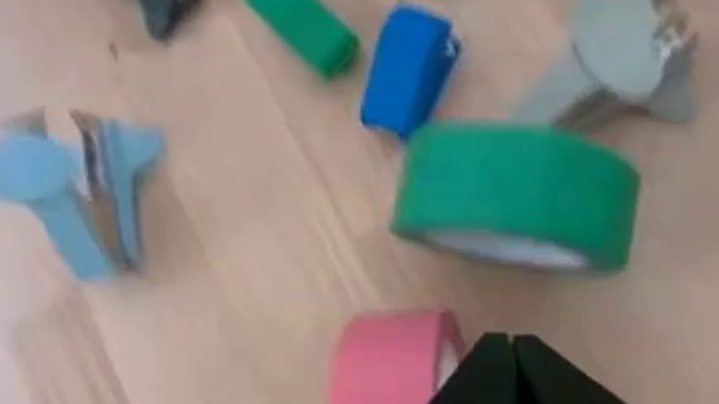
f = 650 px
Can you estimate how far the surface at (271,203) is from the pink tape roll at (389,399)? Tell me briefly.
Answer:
4.0 inches or so.
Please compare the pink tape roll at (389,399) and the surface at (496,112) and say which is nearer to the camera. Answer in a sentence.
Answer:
Pretty sure it's the pink tape roll at (389,399).
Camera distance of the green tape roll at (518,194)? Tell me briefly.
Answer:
5.5 inches, roughly.
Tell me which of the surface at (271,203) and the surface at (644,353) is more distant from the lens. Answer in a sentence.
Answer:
That's the surface at (271,203).
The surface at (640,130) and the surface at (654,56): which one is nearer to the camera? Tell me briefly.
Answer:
Going with the surface at (654,56).
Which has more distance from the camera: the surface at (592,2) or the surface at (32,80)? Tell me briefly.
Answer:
Probably the surface at (32,80).
